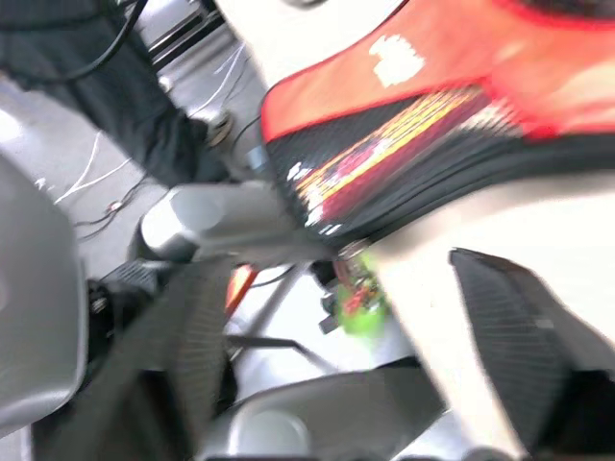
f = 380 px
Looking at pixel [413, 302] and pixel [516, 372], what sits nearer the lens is pixel [516, 372].
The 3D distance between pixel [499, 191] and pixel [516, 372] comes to 4.7 inches.
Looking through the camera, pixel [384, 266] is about 7.2 inches away.
